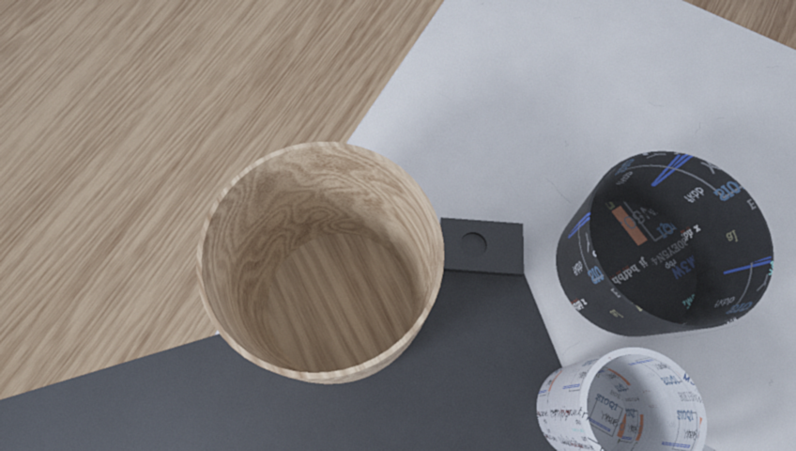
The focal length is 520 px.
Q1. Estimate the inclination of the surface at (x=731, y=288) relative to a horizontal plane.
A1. about 86 degrees

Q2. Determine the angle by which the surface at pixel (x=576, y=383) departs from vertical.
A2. about 0 degrees

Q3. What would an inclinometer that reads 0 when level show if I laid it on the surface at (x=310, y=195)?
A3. about 88 degrees

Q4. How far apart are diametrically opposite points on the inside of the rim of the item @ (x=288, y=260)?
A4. about 12.6 cm

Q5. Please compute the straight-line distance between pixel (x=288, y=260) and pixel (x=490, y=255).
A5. about 16.2 cm

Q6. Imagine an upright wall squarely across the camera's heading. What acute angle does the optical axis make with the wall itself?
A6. about 20 degrees

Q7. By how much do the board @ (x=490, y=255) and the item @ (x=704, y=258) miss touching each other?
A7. about 2.8 cm

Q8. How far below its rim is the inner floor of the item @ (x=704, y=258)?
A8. about 7.7 cm

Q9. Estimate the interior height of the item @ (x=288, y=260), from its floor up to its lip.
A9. about 13.8 cm

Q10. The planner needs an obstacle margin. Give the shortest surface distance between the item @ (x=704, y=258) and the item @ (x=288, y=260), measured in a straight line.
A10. about 10.7 cm

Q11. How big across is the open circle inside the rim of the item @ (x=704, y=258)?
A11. about 12.2 cm

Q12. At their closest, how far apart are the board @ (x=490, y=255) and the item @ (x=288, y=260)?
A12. about 2.2 cm

